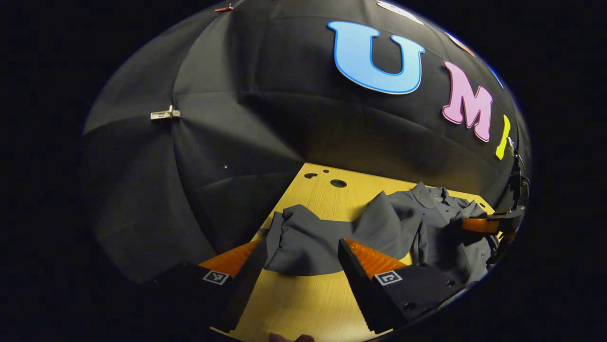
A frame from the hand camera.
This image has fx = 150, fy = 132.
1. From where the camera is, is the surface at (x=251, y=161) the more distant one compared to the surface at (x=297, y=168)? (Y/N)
N.
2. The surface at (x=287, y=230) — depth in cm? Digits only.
23.8
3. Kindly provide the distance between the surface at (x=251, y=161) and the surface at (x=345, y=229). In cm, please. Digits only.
36.1
